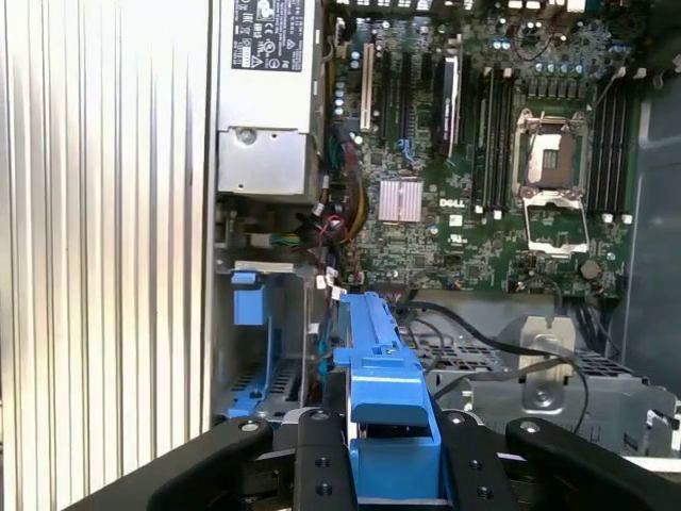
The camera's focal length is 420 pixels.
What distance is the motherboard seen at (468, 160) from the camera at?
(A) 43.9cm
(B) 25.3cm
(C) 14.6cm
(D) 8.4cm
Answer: A
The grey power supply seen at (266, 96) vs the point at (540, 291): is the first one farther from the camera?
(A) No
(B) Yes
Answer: A
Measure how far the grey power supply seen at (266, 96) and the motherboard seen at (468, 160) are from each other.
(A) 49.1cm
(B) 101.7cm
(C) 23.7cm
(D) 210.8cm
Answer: C
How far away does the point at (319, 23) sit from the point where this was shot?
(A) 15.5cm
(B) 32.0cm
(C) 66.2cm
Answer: B
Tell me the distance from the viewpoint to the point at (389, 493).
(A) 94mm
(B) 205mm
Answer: A
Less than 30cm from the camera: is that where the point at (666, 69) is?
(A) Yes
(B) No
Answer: B
